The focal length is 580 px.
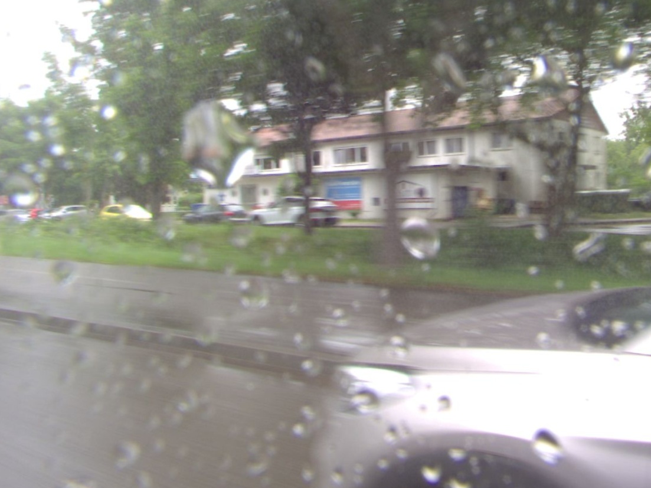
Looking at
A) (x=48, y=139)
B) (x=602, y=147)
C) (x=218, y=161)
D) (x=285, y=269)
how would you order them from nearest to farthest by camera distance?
(x=285, y=269)
(x=48, y=139)
(x=602, y=147)
(x=218, y=161)

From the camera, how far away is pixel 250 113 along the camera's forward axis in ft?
64.3

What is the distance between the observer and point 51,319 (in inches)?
345

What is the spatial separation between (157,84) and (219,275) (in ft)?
55.1

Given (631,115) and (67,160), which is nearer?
(631,115)

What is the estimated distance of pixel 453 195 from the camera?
3383cm

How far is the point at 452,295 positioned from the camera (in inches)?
331

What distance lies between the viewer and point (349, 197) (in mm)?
38127

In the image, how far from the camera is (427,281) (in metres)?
9.29

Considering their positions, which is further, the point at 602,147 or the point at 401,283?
the point at 602,147

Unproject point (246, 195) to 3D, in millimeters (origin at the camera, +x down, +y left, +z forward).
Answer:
(-3453, 5652, 43586)

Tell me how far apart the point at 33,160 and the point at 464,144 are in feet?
88.5

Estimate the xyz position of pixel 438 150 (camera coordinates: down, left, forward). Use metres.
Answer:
(-6.77, -8.56, 42.69)

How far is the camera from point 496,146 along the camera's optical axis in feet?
132

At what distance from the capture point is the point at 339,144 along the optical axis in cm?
4923

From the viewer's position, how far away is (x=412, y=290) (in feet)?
29.6

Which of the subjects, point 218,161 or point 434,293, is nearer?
point 434,293

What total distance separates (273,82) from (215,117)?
153 centimetres

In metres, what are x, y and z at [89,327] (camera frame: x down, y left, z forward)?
(1.03, 3.01, 8.08)

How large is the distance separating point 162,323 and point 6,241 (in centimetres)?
1477

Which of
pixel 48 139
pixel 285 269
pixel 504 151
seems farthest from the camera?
pixel 504 151

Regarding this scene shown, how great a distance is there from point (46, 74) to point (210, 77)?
278 inches

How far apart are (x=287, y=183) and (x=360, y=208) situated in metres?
4.92
